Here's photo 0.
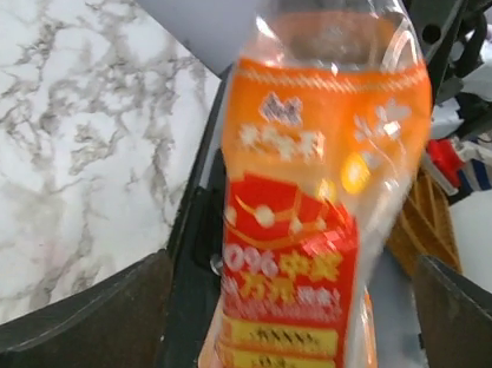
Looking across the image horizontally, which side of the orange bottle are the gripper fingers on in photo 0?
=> left
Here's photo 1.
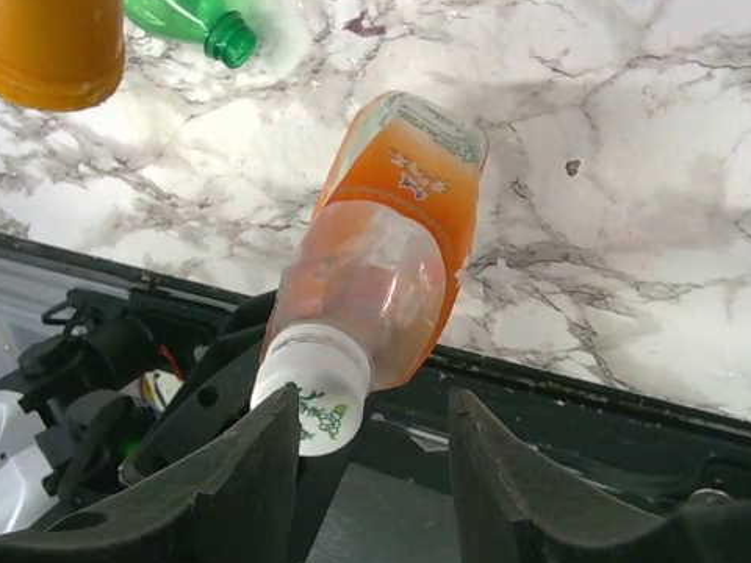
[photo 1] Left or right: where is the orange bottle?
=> left
